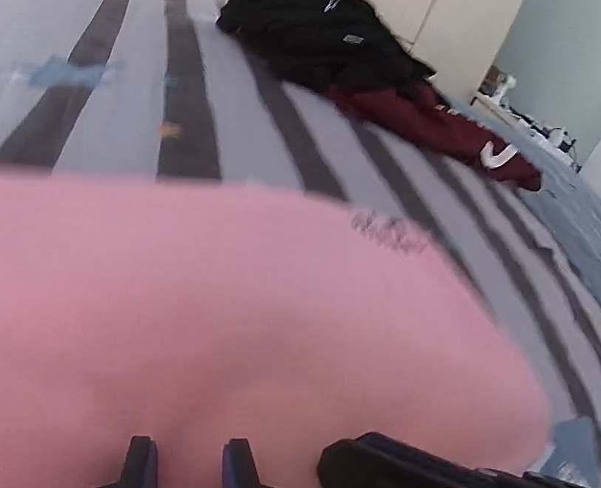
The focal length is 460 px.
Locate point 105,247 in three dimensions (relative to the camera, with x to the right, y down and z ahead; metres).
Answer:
(-0.075, 0.000, 0.166)

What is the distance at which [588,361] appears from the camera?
352 mm

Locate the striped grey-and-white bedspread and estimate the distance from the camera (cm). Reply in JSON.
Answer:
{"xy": [127, 69], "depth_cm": 38.7}

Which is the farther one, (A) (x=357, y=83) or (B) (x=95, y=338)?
(A) (x=357, y=83)

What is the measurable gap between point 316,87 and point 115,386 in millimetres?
484

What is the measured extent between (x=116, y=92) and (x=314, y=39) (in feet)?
0.94

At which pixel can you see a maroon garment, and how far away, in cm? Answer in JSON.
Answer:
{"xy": [439, 120], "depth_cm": 58.0}

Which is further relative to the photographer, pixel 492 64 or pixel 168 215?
pixel 492 64

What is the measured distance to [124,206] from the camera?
0.19 metres

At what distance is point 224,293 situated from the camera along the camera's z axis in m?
0.17

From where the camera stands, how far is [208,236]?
196 millimetres

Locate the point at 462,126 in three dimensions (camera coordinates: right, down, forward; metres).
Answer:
(0.229, -0.167, 0.599)

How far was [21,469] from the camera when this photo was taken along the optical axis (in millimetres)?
102

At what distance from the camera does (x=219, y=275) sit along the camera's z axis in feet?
0.59

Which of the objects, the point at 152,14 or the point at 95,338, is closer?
the point at 95,338

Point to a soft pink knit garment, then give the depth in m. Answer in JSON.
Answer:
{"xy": [68, 349], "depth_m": 0.132}

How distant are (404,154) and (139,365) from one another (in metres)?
0.42

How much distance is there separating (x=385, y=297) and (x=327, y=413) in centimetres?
8.2

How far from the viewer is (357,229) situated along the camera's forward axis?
0.27m

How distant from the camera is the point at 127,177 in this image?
24.5 cm
